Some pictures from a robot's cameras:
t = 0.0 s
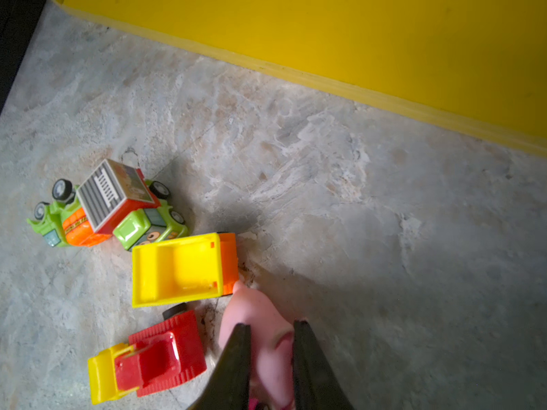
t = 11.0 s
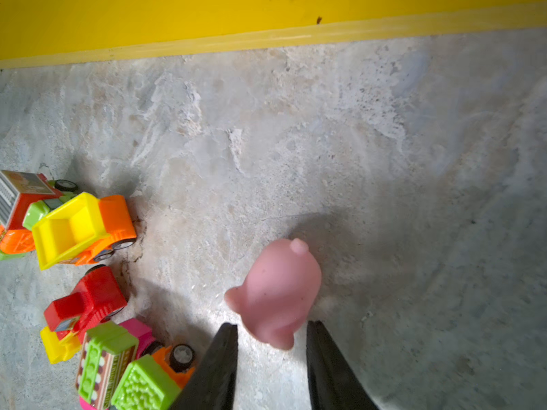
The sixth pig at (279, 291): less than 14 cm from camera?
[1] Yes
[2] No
[1]
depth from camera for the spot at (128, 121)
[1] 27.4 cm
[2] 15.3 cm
[2]
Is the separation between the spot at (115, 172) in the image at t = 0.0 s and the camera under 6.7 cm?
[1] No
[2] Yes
[1]
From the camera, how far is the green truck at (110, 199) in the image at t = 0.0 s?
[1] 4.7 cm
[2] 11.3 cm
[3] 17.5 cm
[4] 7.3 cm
[2]
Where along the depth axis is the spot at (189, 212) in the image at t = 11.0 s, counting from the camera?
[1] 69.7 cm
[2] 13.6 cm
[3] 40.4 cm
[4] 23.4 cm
[2]
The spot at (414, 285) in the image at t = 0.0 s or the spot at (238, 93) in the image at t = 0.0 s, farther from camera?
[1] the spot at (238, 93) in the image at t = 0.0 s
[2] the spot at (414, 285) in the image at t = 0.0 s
[1]
